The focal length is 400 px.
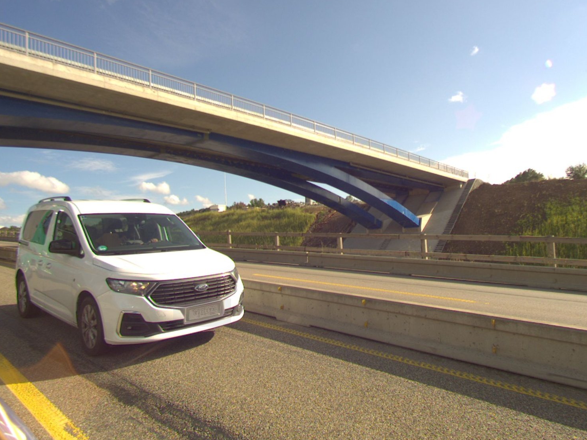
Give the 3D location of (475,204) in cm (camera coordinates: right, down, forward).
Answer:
(2147, -178, 4558)

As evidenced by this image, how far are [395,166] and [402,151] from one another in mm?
1695

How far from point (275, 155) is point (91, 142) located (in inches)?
460

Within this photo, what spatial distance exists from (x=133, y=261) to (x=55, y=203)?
7.83ft

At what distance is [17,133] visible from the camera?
2184 cm

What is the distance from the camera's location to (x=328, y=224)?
5784cm

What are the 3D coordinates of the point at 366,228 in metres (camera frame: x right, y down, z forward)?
(9.22, 1.08, 49.67)

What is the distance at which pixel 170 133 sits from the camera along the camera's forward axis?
74.6 feet

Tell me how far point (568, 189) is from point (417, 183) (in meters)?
15.6

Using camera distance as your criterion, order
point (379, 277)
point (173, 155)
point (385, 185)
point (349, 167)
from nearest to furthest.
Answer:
point (379, 277) < point (173, 155) < point (349, 167) < point (385, 185)

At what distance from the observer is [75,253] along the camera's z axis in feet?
17.5

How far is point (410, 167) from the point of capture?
3899 centimetres

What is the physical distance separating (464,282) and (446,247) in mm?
32545

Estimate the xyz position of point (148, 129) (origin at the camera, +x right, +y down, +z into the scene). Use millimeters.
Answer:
(-7807, -4746, 21733)

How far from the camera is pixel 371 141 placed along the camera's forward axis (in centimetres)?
3425

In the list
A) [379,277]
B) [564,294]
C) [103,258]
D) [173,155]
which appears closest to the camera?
[103,258]

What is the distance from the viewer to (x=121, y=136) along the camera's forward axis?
22.3 m

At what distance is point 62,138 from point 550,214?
41807mm

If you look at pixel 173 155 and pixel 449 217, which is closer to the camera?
pixel 173 155

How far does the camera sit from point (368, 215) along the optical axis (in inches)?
1837

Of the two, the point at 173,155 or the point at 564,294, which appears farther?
the point at 173,155

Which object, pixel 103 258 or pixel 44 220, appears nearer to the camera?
pixel 103 258

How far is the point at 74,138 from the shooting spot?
23.9 meters
